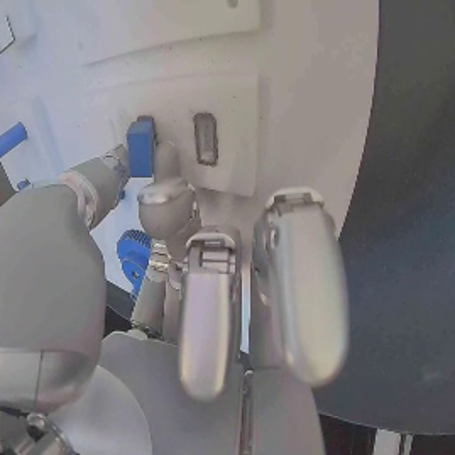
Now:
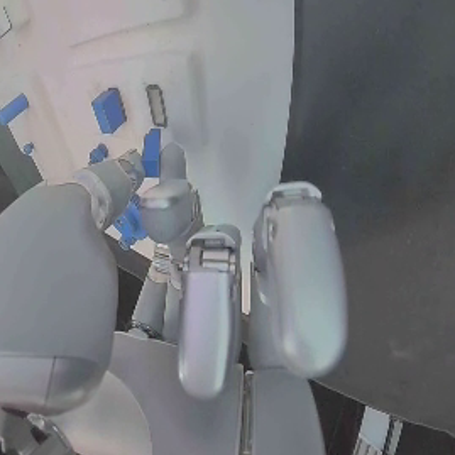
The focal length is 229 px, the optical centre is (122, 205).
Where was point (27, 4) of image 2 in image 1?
[35, 14]
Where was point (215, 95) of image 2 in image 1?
[280, 128]
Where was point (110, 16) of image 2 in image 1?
[154, 24]
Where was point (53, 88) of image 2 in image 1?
[59, 117]
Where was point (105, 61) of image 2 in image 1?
[138, 83]
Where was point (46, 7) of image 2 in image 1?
[61, 16]
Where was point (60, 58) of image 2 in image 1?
[72, 80]
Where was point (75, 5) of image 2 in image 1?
[103, 11]
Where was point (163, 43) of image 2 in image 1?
[220, 62]
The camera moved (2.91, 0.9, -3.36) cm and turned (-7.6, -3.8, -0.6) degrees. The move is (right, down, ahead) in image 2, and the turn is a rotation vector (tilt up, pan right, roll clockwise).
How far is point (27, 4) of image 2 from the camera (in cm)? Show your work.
Match in image 1: (35, 14)
Lens distortion: too large to triangulate
Depth ≈ 16.5 cm
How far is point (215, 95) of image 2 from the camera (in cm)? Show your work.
Match in image 1: (280, 128)
Lens distortion: too large to triangulate
Depth ≈ 11.4 cm
